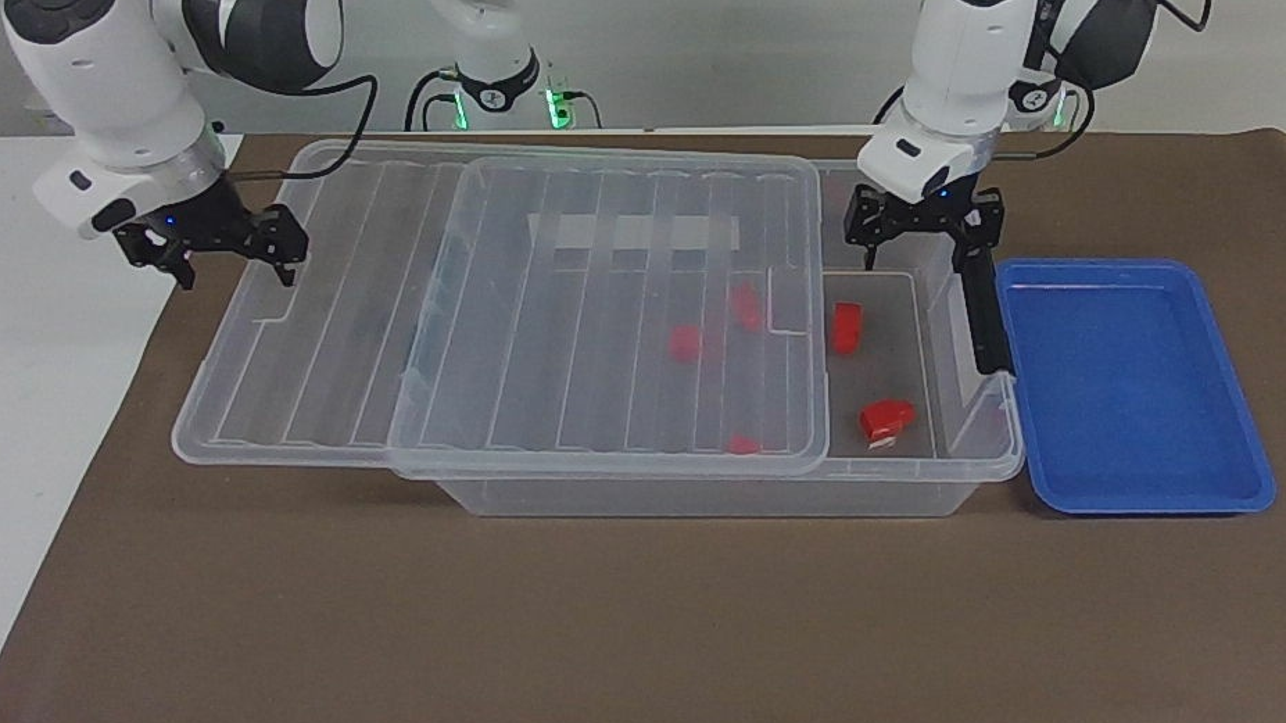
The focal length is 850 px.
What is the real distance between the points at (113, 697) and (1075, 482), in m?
0.977
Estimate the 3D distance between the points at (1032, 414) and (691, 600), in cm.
43.6
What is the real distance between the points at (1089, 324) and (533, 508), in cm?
69.3
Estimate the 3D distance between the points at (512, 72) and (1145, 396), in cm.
96.9
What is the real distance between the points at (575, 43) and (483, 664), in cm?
138.5
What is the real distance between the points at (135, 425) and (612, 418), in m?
0.598
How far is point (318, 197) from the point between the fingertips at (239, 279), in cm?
11.8
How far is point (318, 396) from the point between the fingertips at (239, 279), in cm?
18.0
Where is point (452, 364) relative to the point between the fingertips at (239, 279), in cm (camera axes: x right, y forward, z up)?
23.2, -4.6, -8.2
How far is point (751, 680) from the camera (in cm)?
81.7
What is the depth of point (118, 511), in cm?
89.9
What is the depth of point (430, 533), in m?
0.894
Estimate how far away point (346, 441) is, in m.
0.754
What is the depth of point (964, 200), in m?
0.769
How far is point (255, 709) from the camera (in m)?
0.793
